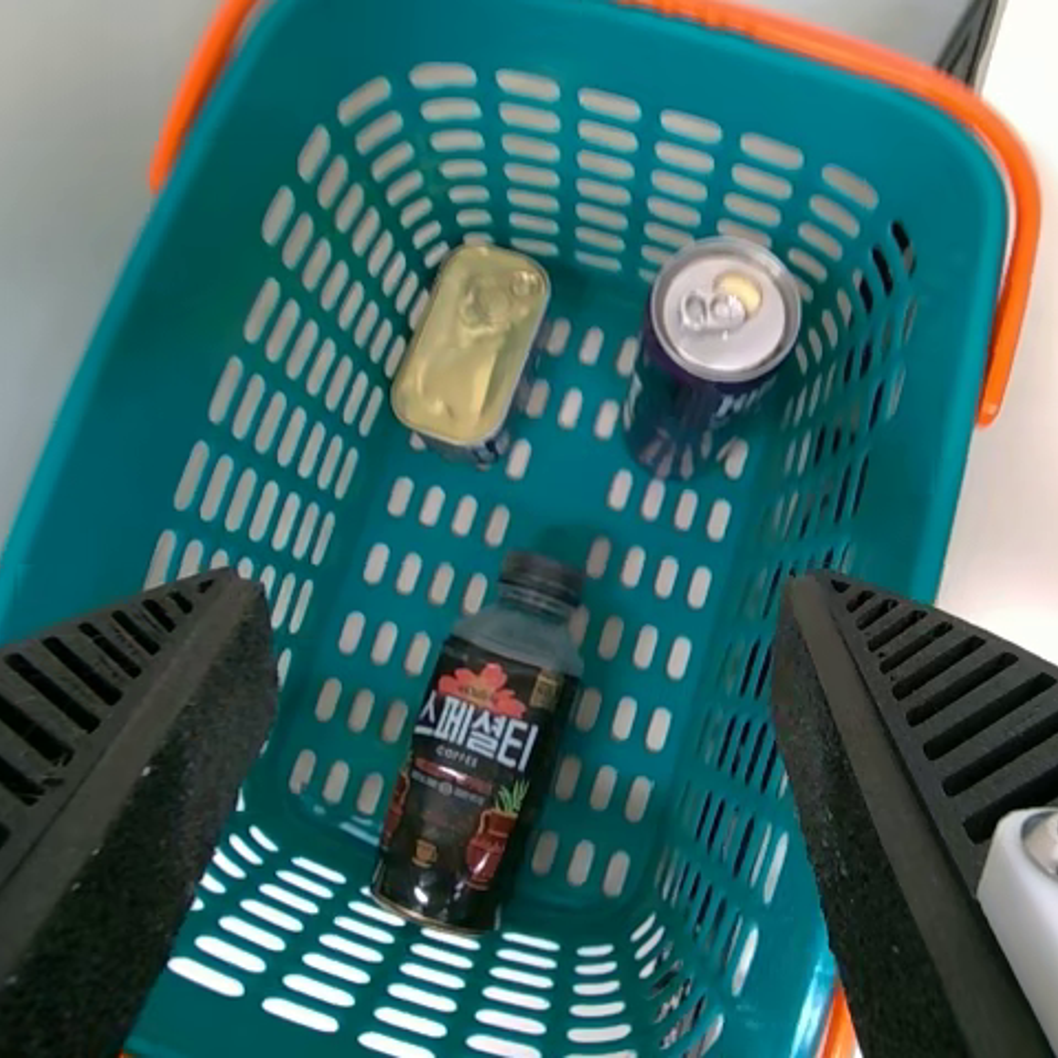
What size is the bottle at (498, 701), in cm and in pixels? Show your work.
True size: about 16.1 cm
Edge pixels: (429, 921), (544, 558)
Size in pixels = sqrt((544 - 429)^2 + (921 - 558)^2) = 381 px
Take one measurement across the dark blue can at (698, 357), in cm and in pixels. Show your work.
True size: about 5.0 cm
Edge pixels: (643, 339), (772, 382)
Size in pixels = sqrt((772 - 643)^2 + (382 - 339)^2) = 136 px
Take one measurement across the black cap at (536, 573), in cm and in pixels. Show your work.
True size: about 3.8 cm
Edge pixels: (502, 562), (580, 588)
Size in pixels = sqrt((580 - 502)^2 + (588 - 562)^2) = 82 px
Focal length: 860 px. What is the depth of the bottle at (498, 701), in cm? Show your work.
Depth = focal length * true size / size in pixels = 860 * 16.1 / 381 = 36.3 cm
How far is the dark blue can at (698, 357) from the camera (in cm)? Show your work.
Depth = focal length * true size / size in pixels = 860 * 5.0 / 136 = 31.6 cm
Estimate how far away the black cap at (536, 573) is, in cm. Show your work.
Depth = focal length * true size / size in pixels = 860 * 3.8 / 82 = 39.9 cm
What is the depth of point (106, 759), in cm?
8.1
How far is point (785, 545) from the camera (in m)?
0.375
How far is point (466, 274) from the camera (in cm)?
42.8
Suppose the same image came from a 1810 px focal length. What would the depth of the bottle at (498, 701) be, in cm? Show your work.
Depth = focal length * true size / size in pixels = 1810 * 16.1 / 381 = 76.5 cm
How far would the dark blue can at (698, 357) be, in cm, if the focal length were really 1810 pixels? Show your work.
Depth = focal length * true size / size in pixels = 1810 * 5.0 / 136 = 66.5 cm
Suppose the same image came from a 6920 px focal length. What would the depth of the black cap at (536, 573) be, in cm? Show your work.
Depth = focal length * true size / size in pixels = 6920 * 3.8 / 82 = 320.7 cm
